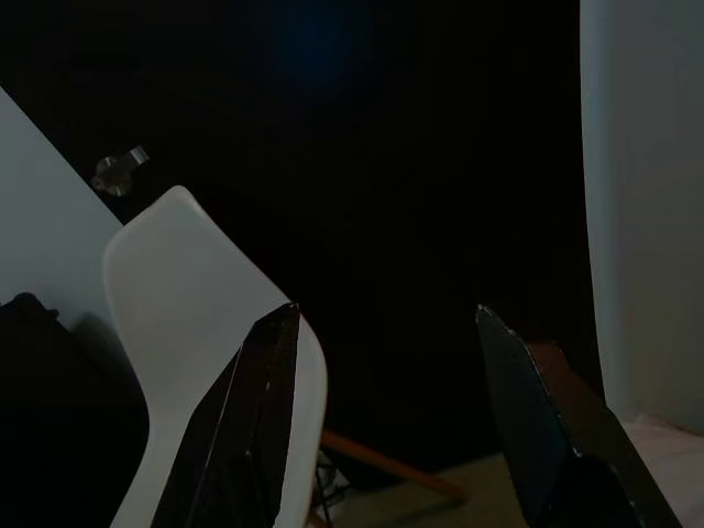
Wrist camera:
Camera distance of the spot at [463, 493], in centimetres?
88.6 cm
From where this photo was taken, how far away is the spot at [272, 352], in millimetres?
87 mm
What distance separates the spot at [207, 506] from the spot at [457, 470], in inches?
38.0 in
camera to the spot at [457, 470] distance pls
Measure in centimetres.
91.1 cm
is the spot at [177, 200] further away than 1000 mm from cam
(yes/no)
No
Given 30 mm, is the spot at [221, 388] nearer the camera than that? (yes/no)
No
